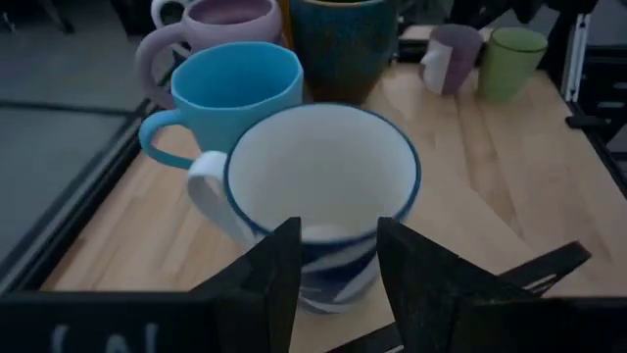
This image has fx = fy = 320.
Q: Which is closer to the end-of-arm tool, the blue mug near (x=238, y=79) or the white-and-blue mug near (x=320, y=165)?
A: The white-and-blue mug.
